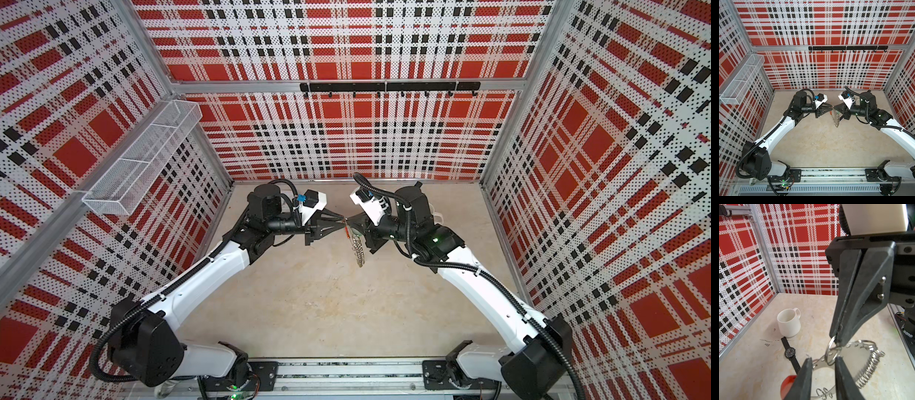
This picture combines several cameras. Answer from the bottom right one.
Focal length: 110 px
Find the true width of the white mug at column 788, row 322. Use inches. 3.6 in
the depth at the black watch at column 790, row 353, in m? 0.427 m
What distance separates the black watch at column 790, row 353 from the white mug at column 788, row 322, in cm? 10.8 cm
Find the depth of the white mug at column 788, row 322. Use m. 0.447 m
